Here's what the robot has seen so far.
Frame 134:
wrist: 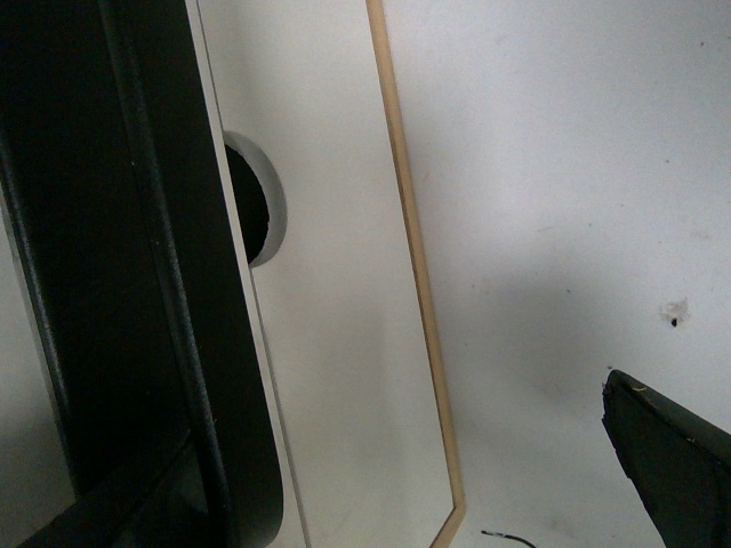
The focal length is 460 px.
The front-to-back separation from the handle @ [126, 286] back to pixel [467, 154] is 131 mm.
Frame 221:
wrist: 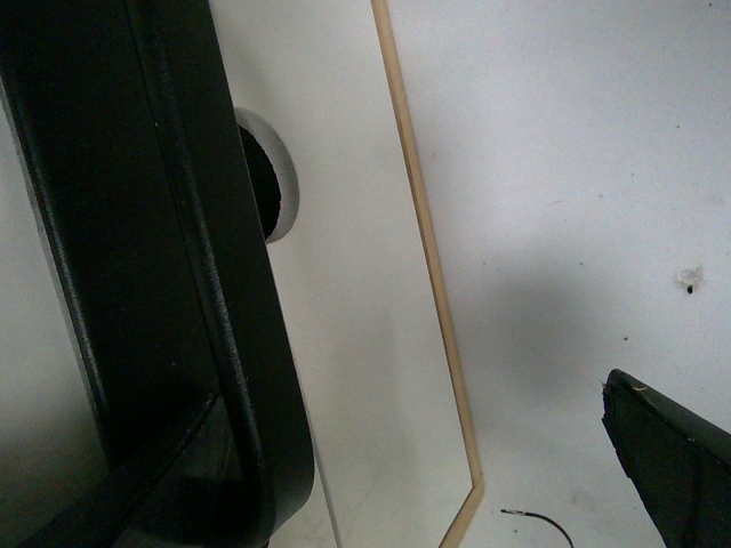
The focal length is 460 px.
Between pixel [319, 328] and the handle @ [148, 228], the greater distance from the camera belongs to pixel [319, 328].
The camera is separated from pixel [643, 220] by 181 mm.
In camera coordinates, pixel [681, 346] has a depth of 183 mm.
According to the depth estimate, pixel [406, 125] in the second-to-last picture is 224 mm from the camera.
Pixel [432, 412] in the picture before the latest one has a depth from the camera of 220 mm.
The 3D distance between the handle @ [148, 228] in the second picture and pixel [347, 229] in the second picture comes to 89 mm.
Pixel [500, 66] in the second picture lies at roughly 199 mm from the camera.
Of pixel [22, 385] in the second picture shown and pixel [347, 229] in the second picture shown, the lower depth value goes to pixel [22, 385] in the second picture shown.
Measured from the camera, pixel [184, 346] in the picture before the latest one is 77 mm away.
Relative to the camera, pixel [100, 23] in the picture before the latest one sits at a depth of 72 mm.
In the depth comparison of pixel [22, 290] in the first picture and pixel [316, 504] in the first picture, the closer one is pixel [22, 290] in the first picture.
